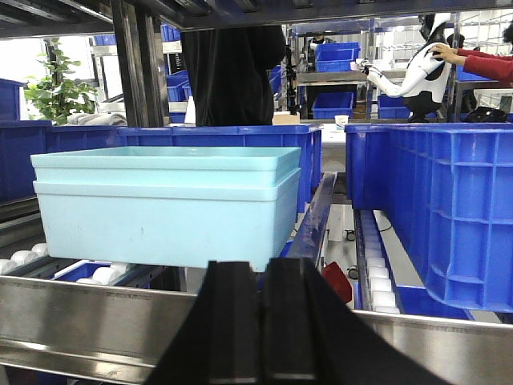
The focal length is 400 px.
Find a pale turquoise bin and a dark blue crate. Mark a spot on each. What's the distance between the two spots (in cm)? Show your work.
Pale turquoise bin: pixel (120, 206), depth ~ 45.5 cm
Dark blue crate: pixel (22, 136), depth ~ 84.2 cm
Difference across the image ~ 35.9 cm
Depth difference = 84.2 - 45.5 = 38.7 cm
Distance = sqrt(difference across the image**2 + depth difference**2) = sqrt(35.9**2 + 38.7**2) = 52.8 cm
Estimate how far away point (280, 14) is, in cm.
101.3
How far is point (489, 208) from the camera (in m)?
0.346
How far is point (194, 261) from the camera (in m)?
0.451
